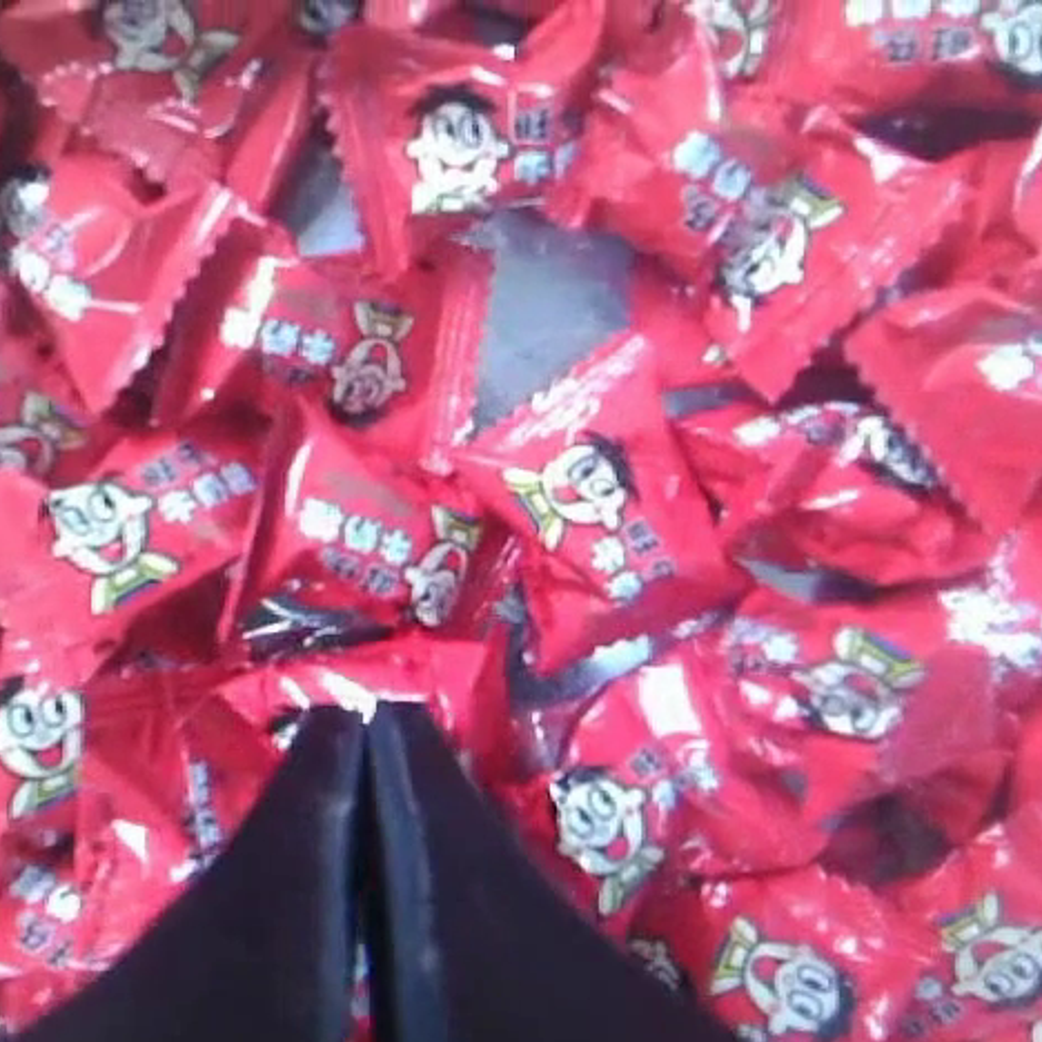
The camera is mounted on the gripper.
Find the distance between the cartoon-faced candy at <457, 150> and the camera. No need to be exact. 0.13 m
